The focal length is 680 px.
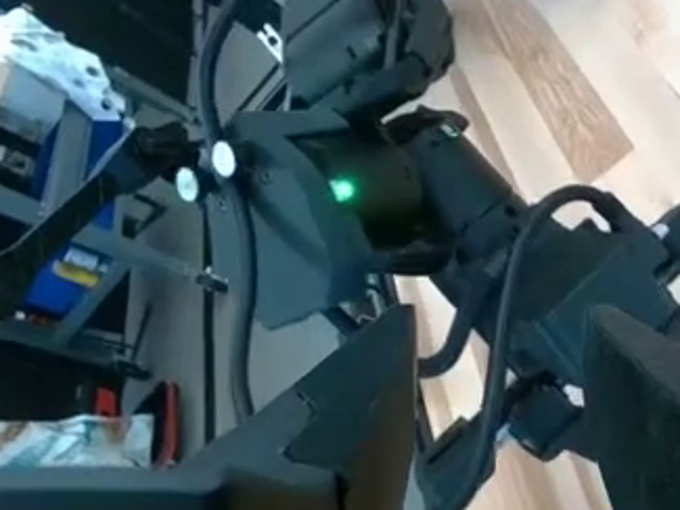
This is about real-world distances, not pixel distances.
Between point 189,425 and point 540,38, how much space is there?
279.6 centimetres

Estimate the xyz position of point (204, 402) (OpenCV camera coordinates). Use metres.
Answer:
(-0.570, 0.631, 3.061)

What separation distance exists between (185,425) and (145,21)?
3.159 meters

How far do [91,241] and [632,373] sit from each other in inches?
130.34

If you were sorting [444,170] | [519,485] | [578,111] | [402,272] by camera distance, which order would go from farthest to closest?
[578,111] → [519,485] → [444,170] → [402,272]

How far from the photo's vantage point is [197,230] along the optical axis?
3889mm

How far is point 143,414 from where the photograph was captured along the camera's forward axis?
121.48 inches

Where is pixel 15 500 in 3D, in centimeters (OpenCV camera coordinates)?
(-1.6, 1.2, 3.7)

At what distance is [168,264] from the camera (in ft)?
11.061

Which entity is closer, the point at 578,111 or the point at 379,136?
the point at 379,136

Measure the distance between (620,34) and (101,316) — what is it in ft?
12.399

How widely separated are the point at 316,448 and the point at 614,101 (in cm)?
47.5

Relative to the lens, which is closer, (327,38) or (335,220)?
(335,220)

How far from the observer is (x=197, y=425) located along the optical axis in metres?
3.010

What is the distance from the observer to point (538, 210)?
0.279m

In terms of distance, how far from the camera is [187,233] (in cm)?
402.5

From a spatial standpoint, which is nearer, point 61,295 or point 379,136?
point 379,136

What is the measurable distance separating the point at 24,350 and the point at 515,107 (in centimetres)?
331.4

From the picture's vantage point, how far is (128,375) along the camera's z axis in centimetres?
362.6

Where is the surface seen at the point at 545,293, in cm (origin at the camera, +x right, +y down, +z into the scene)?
(7.8, 1.5, 25.0)

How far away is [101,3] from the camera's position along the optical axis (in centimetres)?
483.6

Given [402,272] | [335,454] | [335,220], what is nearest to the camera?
[335,454]

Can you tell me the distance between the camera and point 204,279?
3.415 m
